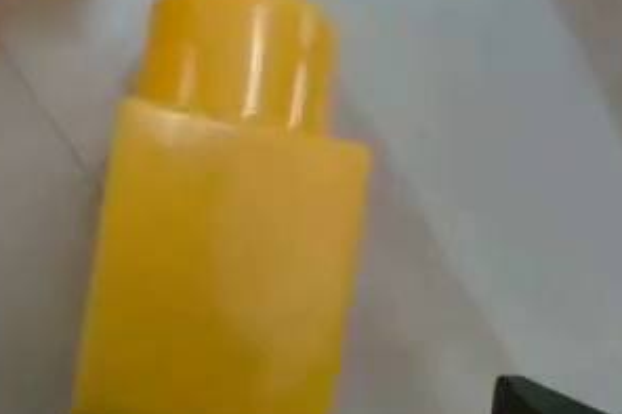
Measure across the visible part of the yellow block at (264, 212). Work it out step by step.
True span ≈ 3.2 cm
Endpoints: (109, 189), (360, 227)
Span in the image = √((360 - 109)² + (227 - 189)²) = 254 px
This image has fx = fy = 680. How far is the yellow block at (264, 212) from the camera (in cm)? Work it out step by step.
Depth = focal length × true span / span in the image = 680 × 3.2 / 254 = 8.6 cm
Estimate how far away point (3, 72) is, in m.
0.103
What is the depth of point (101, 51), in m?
0.106
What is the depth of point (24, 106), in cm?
10.4
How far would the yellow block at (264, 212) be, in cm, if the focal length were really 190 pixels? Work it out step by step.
Depth = focal length × true span / span in the image = 190 × 3.2 / 254 = 2.4 cm
